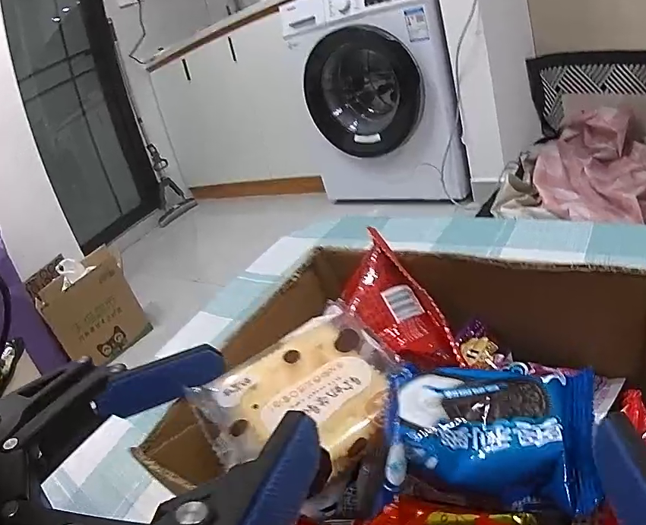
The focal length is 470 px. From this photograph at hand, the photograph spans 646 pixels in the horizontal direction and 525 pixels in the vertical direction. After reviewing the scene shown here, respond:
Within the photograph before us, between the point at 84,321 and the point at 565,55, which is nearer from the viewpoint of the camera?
the point at 84,321

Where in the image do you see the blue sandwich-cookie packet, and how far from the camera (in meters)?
[489,431], 0.116 meters

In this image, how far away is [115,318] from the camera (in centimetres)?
145.0

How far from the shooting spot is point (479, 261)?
0.672 feet

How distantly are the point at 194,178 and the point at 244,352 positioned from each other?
264.0cm

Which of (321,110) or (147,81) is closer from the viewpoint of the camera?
(321,110)

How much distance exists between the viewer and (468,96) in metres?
1.391

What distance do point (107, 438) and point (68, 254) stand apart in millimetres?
1514

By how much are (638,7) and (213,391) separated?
1.874 meters

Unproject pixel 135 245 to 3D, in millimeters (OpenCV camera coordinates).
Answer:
(-1075, -110, 2500)

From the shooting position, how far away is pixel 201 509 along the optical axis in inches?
2.98

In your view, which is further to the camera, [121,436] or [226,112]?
[226,112]

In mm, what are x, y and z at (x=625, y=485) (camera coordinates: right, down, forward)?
(58, 45, 70)

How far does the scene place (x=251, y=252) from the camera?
181.2cm

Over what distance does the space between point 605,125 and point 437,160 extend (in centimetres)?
68.5

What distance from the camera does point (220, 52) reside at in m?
2.038

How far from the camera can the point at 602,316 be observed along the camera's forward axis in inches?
6.89

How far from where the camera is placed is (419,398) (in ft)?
0.438
